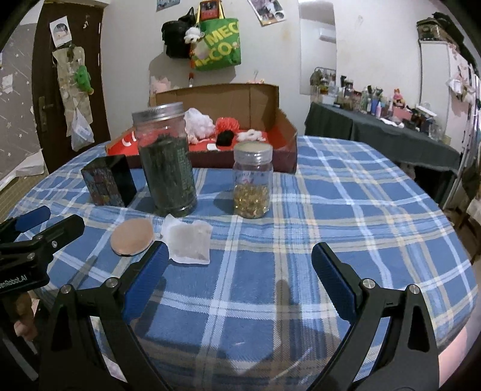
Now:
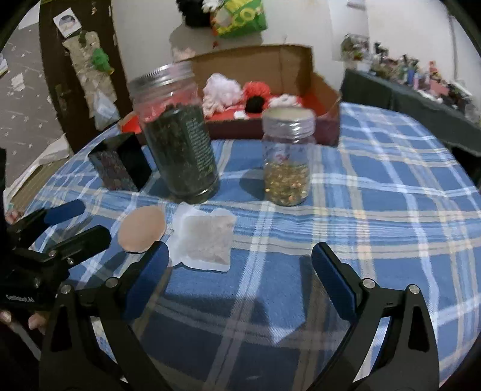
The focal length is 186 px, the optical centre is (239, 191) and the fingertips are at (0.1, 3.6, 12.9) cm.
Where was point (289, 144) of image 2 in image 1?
[254, 171]
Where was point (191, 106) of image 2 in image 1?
[180, 138]
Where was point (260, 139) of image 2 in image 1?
[230, 168]
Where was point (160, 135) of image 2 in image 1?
[156, 159]
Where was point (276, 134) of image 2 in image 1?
[244, 162]
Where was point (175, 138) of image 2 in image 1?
[166, 162]
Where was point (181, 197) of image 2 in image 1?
[166, 211]
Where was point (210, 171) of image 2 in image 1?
[191, 191]
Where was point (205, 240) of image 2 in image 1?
[189, 242]
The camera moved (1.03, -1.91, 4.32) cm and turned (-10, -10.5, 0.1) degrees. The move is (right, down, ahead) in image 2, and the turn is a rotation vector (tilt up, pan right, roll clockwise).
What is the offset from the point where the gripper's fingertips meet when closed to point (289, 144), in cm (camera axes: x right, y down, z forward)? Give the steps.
Match in image 1: (254, 171)
Lens distortion: too large to triangulate
Depth by eye ≈ 12.7 cm
Right of the camera ≈ 3.7 cm
Down from the camera ≈ -3.4 cm
Offset = (right, down, depth) − fingertips = (3.7, -3.4, 12.7) − (0.1, 3.6, 12.9) = (3.6, -7.0, -0.2) cm
Is that point where the fingertips would close? no
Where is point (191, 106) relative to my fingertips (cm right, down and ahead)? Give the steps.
Match in image 1: (180, 138)
Lens distortion: noticeable, but triangulation still works here
Without the rotation = (180, 138) rotated by (10, 10.5, -0.1) degrees = (213, 104)
Parallax in x = 213 − 191 = 22 px
Pixels from centre = 213 − 239 = -26 px
Depth = (focal length × move right − pixels from centre × move ahead) / parallax = (186 × 1.03 − (-26) × 4.32) / 22 = (191.58 − (-112.32)) / 22 = 303.9 / 22 = 13.8 cm
Right of the camera ≈ -3.9 cm
Down from the camera ≈ -7.0 cm
Offset = (right, down, depth) − fingertips = (-3.9, -7.0, 13.8) − (0.1, 3.6, 12.9) = (-4.0, -10.6, 0.9) cm
Is that point where the fingertips would close? no
